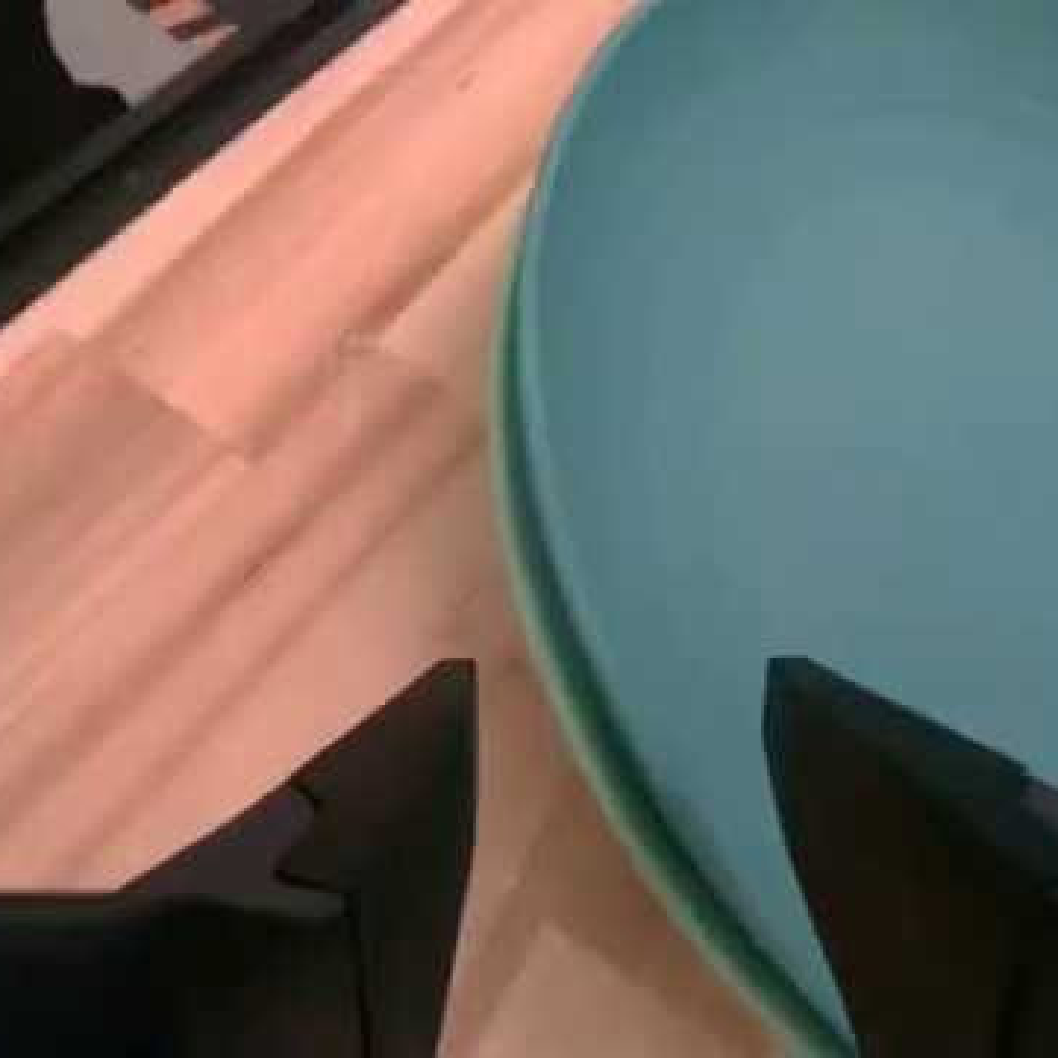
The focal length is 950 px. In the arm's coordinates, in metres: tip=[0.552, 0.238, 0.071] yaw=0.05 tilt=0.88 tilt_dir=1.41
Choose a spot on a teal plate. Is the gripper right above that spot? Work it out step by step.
Teal plate: pixel (985, 351)
Where the gripper would land: (568, 747)
Gap right in the picture ≈ 0.094 m
Gap up in the picture ≈ 0.092 m
Picture right, in the arm's axes = (cos(yaw), sin(yaw)) = (cos(0.05), sin(0.05)) = (0.999, 0.050)
Picture up, in the arm's axes = (-sin(yaw), cos(yaw)) = (-0.050, 0.999)
Move = gap right · picture right + gap up · picture up = 0.094 · (0.999, 0.050) + 0.092 · (-0.050, 0.999) = (0.089, 0.097) m
New position = tip + move = (0.552, 0.238) + (0.089, 0.097) = (0.641, 0.335) m
Length of the move = √(0.089² + 0.097²) = 0.132 m
Lined up (within 0.02 m)? 0.132 ≥ 0.02, so no
